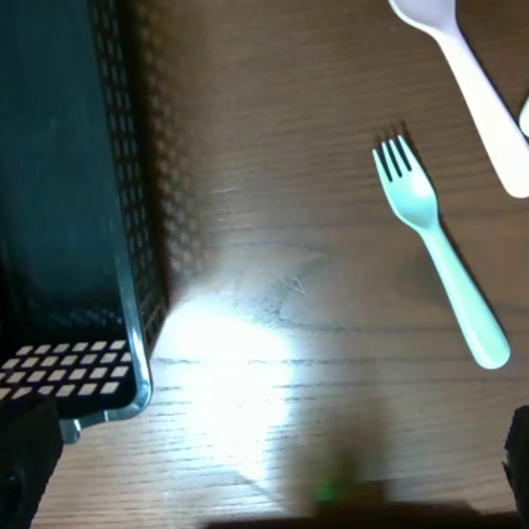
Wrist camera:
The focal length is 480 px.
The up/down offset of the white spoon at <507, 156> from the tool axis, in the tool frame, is 0.6 in up.
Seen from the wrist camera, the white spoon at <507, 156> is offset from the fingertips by 5.0 in to the right.
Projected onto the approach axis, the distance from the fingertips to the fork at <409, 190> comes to 7.8 in.
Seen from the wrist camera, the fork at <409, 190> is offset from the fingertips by 2.9 in to the right.
